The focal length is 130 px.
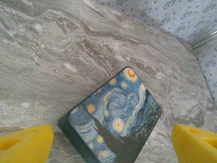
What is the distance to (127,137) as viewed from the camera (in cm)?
22.1

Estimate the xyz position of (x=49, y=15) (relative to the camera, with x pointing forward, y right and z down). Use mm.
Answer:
(309, -138, -155)

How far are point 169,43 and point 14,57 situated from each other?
58.2 cm

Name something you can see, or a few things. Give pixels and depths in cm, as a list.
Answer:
- blue night-sky box (117, 117): 22.4 cm

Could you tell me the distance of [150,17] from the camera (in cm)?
53.9

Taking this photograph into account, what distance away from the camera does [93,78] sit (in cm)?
31.4

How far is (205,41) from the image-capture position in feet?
2.328

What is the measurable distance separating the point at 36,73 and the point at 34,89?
0.033 meters

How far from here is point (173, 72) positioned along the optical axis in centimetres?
52.2

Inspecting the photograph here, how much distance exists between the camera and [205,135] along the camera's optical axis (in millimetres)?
71

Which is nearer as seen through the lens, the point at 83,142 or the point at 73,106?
the point at 83,142

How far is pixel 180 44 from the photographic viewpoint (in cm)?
65.8

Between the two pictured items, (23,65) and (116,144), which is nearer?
(116,144)

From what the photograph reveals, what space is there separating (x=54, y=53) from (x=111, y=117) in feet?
0.598

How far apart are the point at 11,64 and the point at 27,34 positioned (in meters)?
0.074

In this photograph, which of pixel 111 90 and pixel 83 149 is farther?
pixel 111 90

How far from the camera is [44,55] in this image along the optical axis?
10.66 inches

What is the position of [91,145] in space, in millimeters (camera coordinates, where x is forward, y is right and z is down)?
(186, -23, 90)
